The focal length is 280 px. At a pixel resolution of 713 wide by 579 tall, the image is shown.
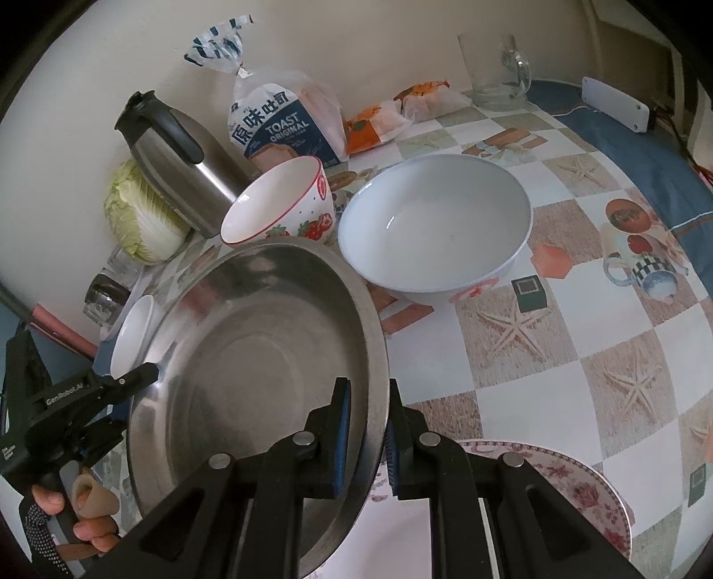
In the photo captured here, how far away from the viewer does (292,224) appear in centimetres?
19.8

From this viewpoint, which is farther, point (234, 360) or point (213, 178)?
point (213, 178)

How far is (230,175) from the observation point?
1.141 feet

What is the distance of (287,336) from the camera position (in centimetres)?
17.9

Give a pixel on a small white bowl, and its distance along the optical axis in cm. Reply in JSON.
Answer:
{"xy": [134, 339], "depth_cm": 27.5}

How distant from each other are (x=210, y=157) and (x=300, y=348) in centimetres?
34.2

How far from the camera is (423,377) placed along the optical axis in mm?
156

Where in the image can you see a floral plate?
[580, 485]

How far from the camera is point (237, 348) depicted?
7.68 inches

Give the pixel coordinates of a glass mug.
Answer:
[494,71]

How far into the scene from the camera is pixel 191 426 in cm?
18.0

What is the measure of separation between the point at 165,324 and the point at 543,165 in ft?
1.264

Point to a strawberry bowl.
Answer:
[285,205]

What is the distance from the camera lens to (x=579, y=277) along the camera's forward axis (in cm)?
13.7

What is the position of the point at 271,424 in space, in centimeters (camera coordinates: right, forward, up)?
(-5.7, 15.8, -7.1)

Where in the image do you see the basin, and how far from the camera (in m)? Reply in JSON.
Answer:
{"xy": [268, 356], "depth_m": 0.180}

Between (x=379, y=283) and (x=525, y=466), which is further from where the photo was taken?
(x=379, y=283)

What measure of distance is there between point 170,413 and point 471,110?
50.2 cm

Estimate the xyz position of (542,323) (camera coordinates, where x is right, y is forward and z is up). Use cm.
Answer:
(10.9, 13.8, -0.6)

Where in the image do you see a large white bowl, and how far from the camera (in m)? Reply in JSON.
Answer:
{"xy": [436, 231], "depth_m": 0.173}

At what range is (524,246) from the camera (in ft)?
0.542

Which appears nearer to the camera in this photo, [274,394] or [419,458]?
[419,458]

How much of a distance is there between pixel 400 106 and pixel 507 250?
12.50 inches
